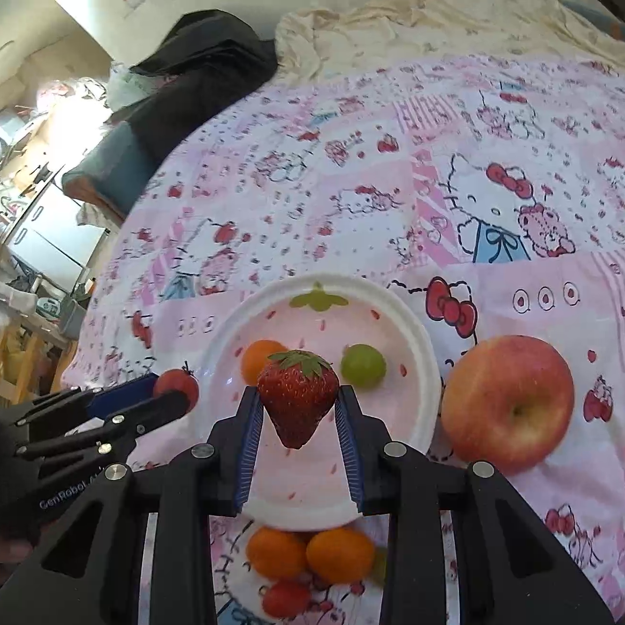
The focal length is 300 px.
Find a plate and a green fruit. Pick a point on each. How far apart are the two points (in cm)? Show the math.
Plate: at (298, 491), depth ≈ 18.6 cm
Green fruit: at (362, 365), depth ≈ 19.6 cm
Offset in the image plane ≈ 10.1 cm
Depth offset = 19.6 − 18.6 = 1.0 cm
Total distance = √(offset in the image plane² + depth offset²) = √(10.1² + 1.0²) = 10.1 cm
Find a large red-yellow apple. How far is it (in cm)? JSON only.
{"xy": [509, 393], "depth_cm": 11.4}
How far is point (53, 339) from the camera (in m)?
1.145
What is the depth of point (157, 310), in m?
0.316
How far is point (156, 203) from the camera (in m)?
0.406
